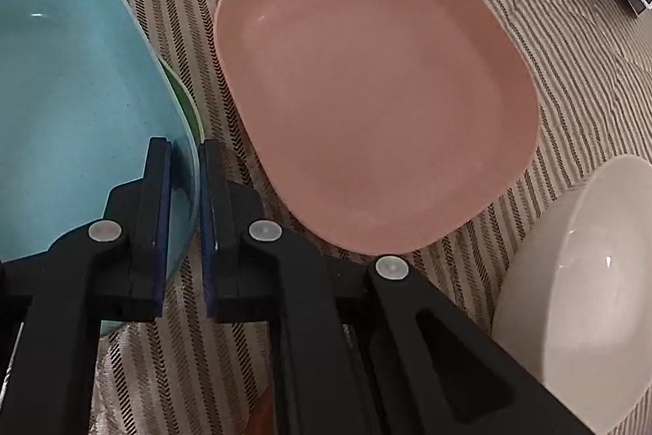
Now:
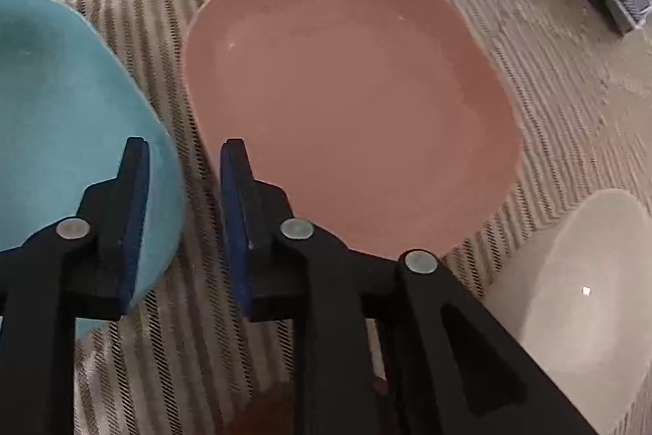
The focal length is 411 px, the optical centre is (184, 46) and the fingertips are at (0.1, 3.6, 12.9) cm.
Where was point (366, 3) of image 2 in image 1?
out of view
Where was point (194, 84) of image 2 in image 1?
[224, 58]
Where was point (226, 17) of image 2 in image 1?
out of view
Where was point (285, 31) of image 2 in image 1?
[310, 7]
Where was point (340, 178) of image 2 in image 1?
[367, 148]
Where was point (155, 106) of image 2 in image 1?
[187, 80]
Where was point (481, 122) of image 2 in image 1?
[499, 94]
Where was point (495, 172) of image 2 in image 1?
[514, 144]
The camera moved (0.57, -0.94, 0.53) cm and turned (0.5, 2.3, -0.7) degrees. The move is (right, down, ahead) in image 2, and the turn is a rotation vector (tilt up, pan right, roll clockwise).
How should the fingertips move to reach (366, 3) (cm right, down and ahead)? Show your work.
Match in image 1: out of view, so can't triangulate
Depth ~ 19.6 cm
Right of the camera ~ 9.4 cm
Down from the camera ~ -2.2 cm
Offset = (right, down, depth) - fingertips = (9.4, -2.2, 19.6) - (0.1, 3.6, 12.9) = (9.3, -5.8, 6.7) cm
Is that point where the fingertips would close? no
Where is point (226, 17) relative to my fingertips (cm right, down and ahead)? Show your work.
Match in image 1: out of view, so can't triangulate
Depth ~ 18.1 cm
Right of the camera = (x - centre x) * depth / focal length = (226 - 184) * 18.1 / 411 = 1.8 cm
Down from the camera = (y - centre y) * depth / focal length = (17 - 46) * 18.1 / 411 = -1.3 cm
Offset = (right, down, depth) - fingertips = (1.8, -1.3, 18.1) - (0.1, 3.6, 12.9) = (1.7, -4.9, 5.2) cm
Is that point where the fingertips would close? no
